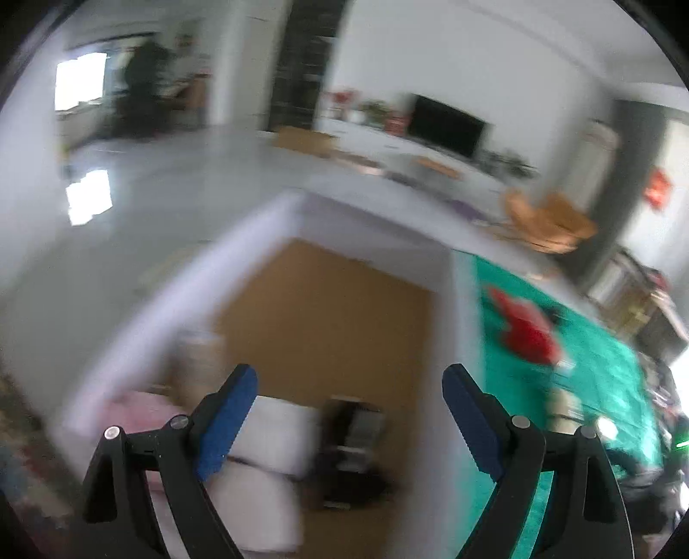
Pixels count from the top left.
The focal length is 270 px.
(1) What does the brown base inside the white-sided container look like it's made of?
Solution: Cardboard or brown board
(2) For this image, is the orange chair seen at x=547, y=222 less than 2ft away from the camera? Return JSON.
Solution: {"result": false}
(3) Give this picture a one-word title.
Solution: Gripper
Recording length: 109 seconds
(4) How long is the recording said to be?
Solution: 109 seconds
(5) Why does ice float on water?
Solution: Ice is less dense than liquid water, so it floats.
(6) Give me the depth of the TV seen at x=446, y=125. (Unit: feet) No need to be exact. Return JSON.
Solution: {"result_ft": 7}
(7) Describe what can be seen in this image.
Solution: A blurry view past two black gripper fingers shows an open white-sided box holding a few items, beside a green surface with a red object on it, in a bright room with a TV against the far wall.
